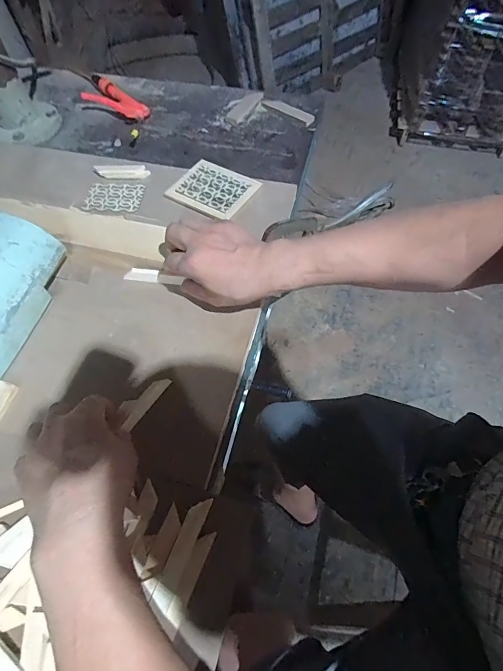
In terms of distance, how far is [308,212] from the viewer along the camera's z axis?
1.710m

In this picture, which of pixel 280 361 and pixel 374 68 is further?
pixel 374 68

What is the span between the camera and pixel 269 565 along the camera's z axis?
1.061 metres

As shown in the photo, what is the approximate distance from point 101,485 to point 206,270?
238 millimetres

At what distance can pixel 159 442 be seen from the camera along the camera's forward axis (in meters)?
0.406

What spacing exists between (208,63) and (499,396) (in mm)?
2326

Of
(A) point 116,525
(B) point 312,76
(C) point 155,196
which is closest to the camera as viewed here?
(A) point 116,525

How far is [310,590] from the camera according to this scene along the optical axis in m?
1.029

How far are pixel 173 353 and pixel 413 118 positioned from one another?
6.086 feet

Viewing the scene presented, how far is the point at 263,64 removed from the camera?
1.767 meters

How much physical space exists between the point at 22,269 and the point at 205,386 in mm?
261

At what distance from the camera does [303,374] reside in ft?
4.370

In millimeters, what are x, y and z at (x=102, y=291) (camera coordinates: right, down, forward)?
(-202, -60, 515)

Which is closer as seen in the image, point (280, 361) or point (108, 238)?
point (108, 238)

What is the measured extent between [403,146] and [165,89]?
1496mm

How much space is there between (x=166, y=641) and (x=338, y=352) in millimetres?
1211

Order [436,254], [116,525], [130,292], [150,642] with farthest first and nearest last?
[130,292], [436,254], [116,525], [150,642]

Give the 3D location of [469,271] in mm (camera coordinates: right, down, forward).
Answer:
(210, -62, 367)

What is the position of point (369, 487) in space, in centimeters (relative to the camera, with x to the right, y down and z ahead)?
(16.4, 21.2, 52.9)

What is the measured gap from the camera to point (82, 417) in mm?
324

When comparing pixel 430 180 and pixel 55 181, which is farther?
pixel 430 180

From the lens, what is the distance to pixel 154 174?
62.6 centimetres

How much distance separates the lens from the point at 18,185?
0.617 meters
